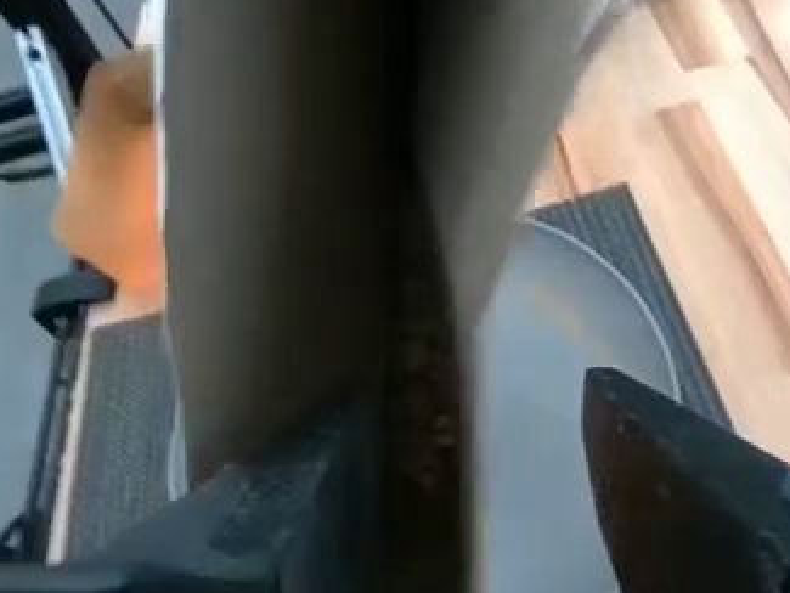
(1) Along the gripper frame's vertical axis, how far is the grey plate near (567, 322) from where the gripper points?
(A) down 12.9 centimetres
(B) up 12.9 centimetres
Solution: A
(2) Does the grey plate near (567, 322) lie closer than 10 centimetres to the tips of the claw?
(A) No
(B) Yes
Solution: A
